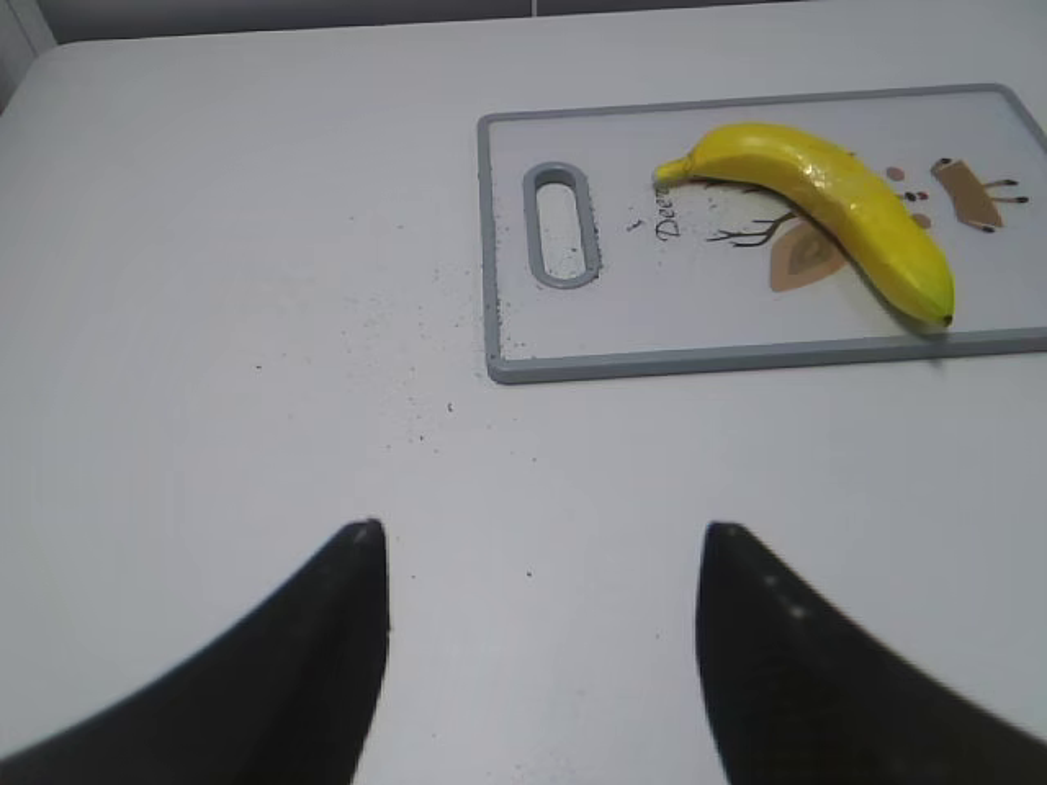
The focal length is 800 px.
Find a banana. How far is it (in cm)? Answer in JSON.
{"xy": [828, 206], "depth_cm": 45.7}
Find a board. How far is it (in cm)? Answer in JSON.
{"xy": [686, 334], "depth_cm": 43.3}
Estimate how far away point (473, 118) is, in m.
0.573
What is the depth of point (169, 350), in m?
0.458
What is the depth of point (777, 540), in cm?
36.1
